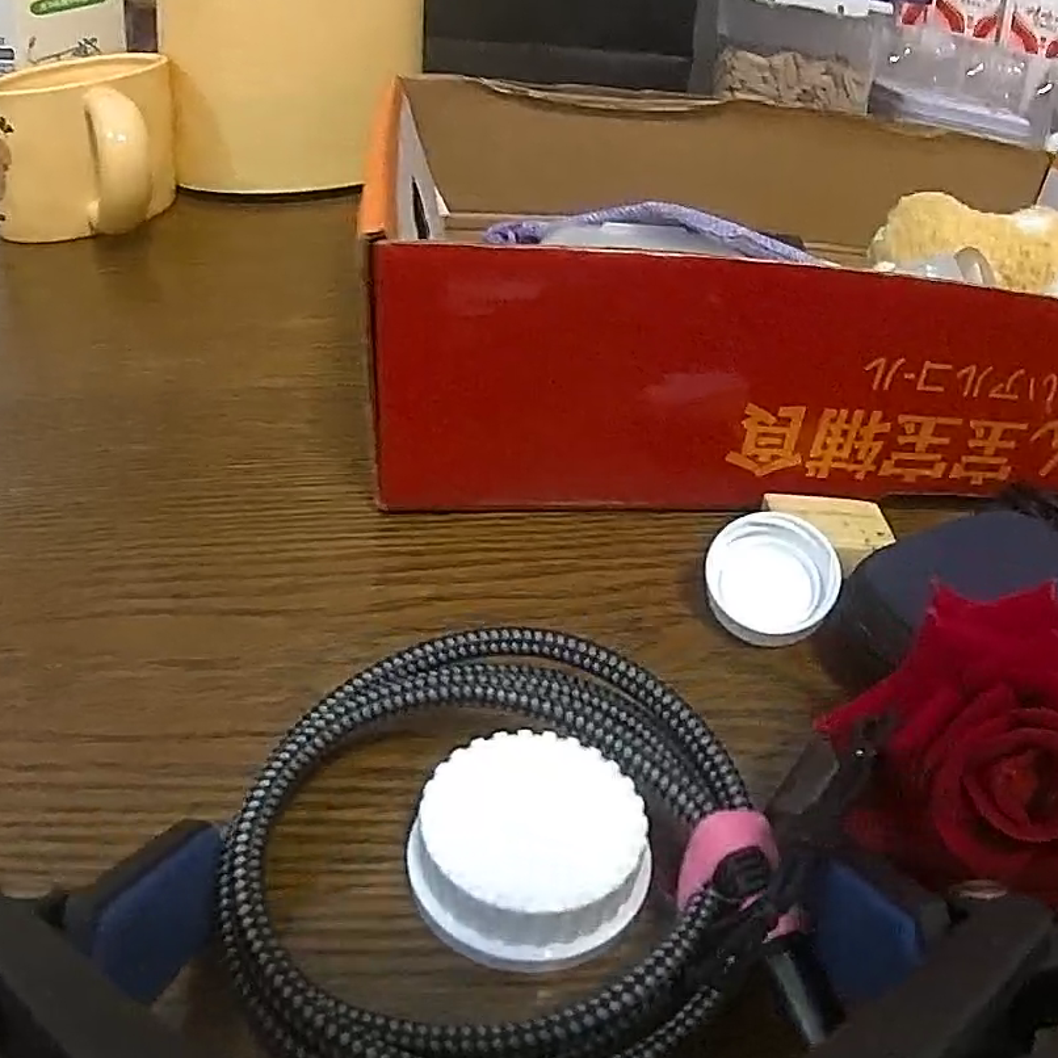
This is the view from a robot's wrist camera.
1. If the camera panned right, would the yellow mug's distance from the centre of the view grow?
Yes
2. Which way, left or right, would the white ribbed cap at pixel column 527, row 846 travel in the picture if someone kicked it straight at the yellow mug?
Left
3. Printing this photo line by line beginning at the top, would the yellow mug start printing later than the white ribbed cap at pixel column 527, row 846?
No
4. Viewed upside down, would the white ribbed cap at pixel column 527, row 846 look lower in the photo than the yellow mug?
No
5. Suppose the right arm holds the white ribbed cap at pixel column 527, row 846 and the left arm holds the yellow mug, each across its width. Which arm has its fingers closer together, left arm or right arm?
Right arm
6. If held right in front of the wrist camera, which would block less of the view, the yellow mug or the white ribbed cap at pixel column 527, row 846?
The white ribbed cap
